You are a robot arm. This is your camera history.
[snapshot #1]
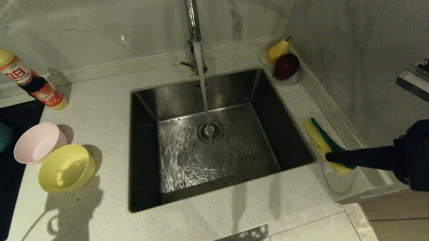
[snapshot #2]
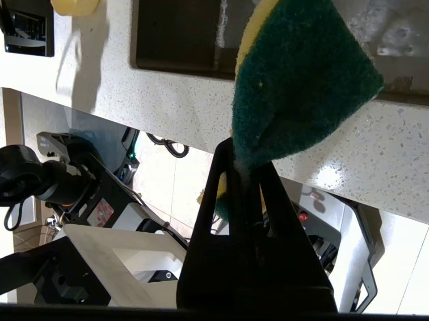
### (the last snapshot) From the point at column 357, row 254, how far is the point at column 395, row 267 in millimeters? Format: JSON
{"result_mm": 219}

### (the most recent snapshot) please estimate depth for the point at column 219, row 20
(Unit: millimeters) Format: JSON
{"result_mm": 632}

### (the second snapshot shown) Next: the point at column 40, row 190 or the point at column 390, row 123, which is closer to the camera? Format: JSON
{"result": "point at column 390, row 123"}

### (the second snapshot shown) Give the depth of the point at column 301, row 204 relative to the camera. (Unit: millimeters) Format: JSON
{"result_mm": 959}

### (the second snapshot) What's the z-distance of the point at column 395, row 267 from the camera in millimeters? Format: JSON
{"result_mm": 972}

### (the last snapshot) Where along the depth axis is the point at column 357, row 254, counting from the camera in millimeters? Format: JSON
{"result_mm": 875}

